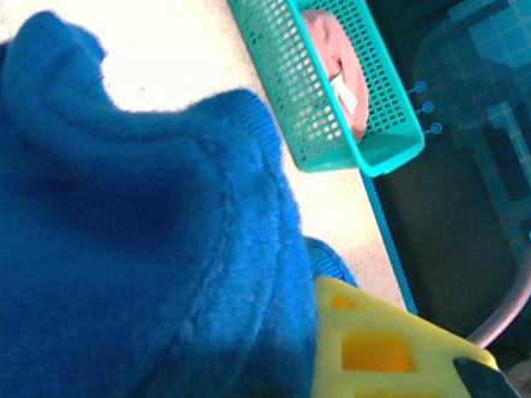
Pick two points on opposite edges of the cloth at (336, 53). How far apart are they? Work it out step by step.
Actual size ≈ 19.6 cm
Endpoints: (318, 10), (366, 124)
Apparent size = sqrt((366 - 318)^2 + (124 - 10)^2) = 124 px
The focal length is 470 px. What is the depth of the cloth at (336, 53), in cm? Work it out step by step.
Depth = focal length * actual size / apparent size = 470 * 19.6 / 124 = 74.3 cm
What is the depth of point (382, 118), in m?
0.766
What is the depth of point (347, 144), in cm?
54.2
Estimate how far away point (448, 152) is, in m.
0.737
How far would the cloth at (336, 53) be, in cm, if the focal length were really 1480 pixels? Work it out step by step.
Depth = focal length * actual size / apparent size = 1480 * 19.6 / 124 = 233.9 cm
